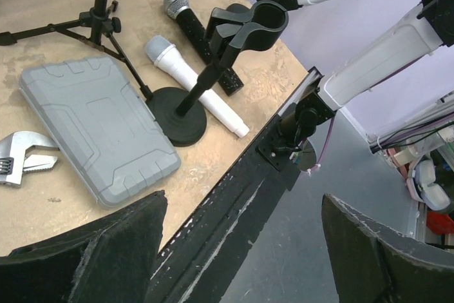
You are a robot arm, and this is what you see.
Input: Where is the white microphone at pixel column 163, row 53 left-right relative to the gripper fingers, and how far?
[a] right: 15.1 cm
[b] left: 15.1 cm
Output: [b] left: 15.1 cm
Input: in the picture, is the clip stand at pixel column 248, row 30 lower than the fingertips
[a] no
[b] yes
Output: [a] no
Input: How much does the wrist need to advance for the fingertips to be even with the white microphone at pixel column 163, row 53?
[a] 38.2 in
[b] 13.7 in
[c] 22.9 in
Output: [b] 13.7 in
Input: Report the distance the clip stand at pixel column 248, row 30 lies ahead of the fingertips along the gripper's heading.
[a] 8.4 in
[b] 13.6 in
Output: [a] 8.4 in
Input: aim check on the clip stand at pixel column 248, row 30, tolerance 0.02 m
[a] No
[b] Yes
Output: [b] Yes
